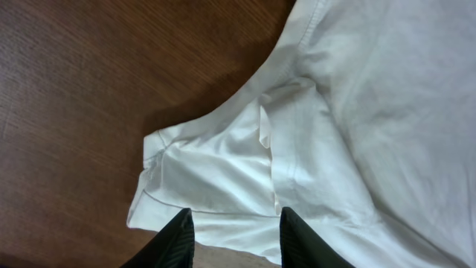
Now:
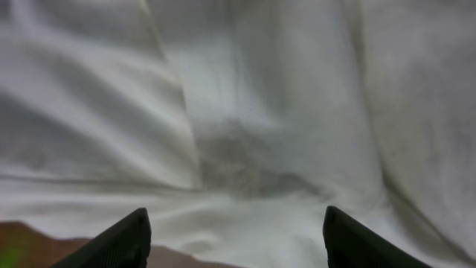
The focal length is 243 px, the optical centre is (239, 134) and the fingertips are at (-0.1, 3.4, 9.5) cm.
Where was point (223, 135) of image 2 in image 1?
[287, 186]
